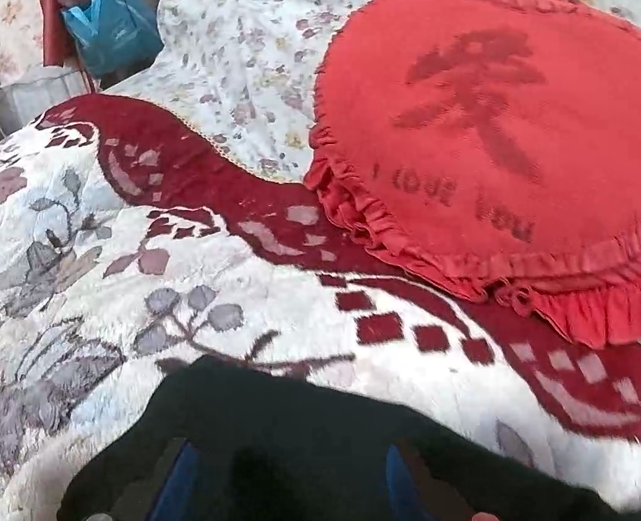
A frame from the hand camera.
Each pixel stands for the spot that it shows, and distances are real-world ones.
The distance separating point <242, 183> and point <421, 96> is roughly 24.7 cm.
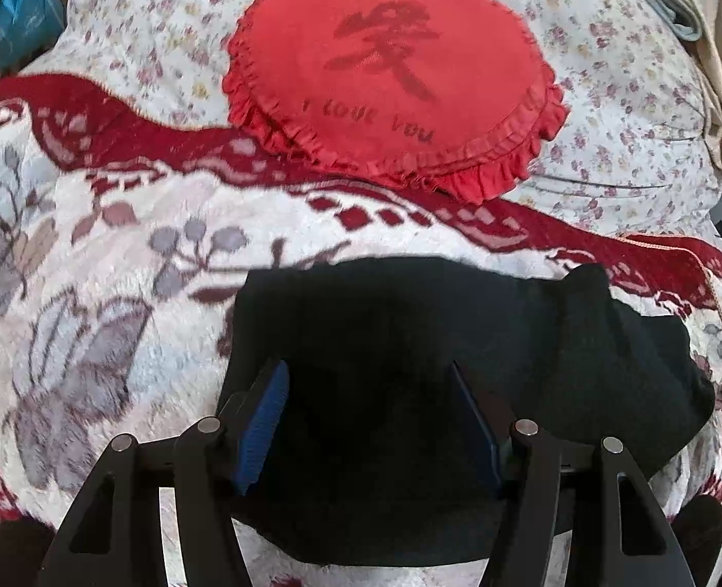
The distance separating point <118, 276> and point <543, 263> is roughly 36.6 cm.
